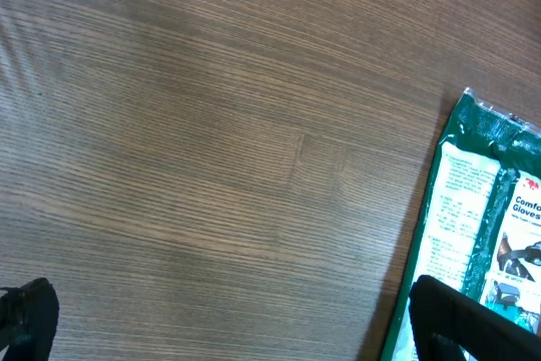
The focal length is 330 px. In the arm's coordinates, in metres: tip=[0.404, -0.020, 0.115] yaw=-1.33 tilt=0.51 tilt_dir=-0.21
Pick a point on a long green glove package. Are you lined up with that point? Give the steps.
Long green glove package: at (491, 210)
Spot straight below the gripper: (194, 230)
Error right in the picture ≈ 0.240 m
Error up in the picture ≈ 0.011 m
Picture right, in the arm's axes = (cos(yaw), sin(yaw)) = (cos(-1.33), sin(-1.33)) = (0.238, -0.971)
Picture up, in the arm's axes = (-sin(yaw), cos(yaw)) = (0.971, 0.238)
Move = error right * picture right + error up * picture up = 0.240 * (0.238, -0.971) + 0.011 * (0.971, 0.238) = (0.068, -0.230) m
Goal = tip + move = (0.404, -0.020) + (0.068, -0.230) = (0.472, -0.250) m
Distance to move = sqrt(0.068^2 + (-0.230)^2) = 0.240 m
Lined up (within 0.02 m)? 0.240 >= 0.02, so no
